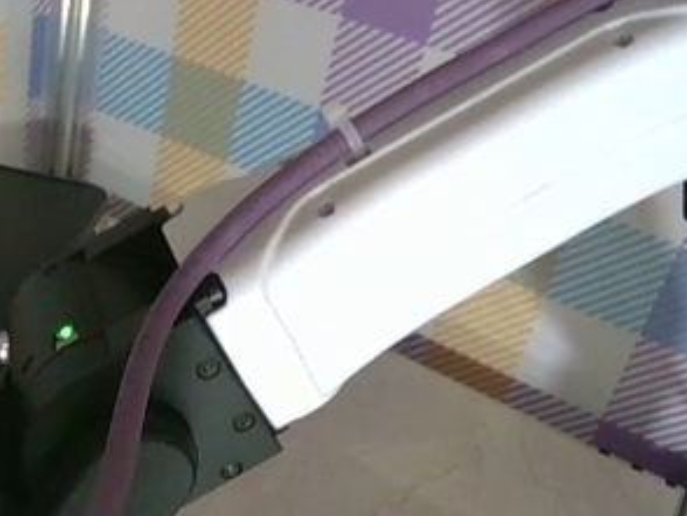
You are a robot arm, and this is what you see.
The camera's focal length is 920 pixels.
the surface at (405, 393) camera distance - 77.9 centimeters
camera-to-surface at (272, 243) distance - 24.2 centimeters
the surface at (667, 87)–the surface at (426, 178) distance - 7.2 centimeters
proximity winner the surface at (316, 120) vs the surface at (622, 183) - the surface at (622, 183)
